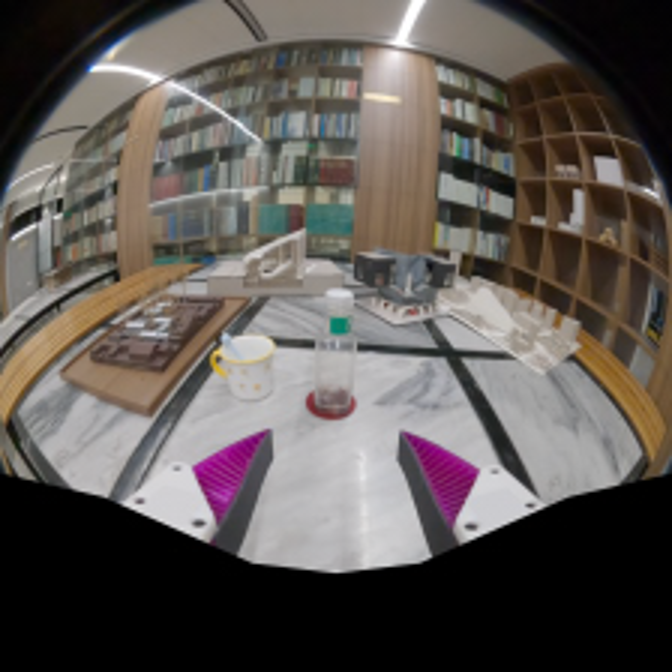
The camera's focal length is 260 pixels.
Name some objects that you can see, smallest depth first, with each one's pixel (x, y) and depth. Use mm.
- clear plastic bottle: [337, 346]; 376 mm
- white mug: [250, 379]; 431 mm
- brown architectural model: [151, 337]; 529 mm
- white architectural model: [523, 328]; 847 mm
- white architectural model: [382, 307]; 904 mm
- white architectural model: [283, 265]; 1002 mm

